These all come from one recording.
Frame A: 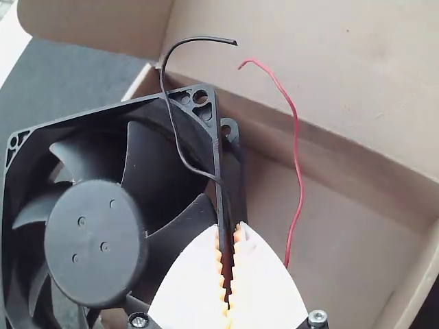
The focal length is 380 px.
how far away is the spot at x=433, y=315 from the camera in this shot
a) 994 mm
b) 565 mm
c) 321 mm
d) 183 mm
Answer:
d
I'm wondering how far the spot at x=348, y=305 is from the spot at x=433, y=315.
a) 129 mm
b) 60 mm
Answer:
b
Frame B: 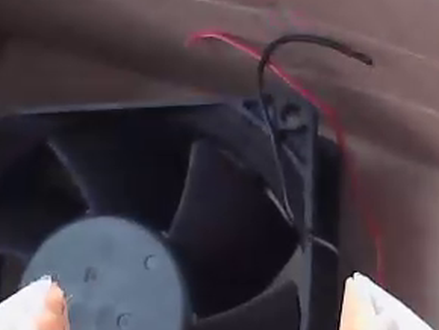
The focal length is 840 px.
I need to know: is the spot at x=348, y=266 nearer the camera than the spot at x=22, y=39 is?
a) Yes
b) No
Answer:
a
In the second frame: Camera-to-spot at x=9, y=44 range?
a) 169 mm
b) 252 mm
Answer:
b
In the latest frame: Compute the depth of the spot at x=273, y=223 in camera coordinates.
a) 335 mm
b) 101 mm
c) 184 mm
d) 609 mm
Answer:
c
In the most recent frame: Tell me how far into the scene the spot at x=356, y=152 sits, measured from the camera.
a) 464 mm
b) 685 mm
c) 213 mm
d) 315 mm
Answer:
c
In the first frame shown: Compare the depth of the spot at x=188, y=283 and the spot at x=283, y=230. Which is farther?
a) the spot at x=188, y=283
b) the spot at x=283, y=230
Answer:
b
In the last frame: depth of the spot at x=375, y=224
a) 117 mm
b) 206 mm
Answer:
b
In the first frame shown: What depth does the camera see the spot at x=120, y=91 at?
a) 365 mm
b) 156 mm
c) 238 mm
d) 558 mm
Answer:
a
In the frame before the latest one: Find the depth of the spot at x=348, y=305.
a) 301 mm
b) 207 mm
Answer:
b
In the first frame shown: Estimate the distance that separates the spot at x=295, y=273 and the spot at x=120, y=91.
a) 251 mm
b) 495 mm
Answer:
a
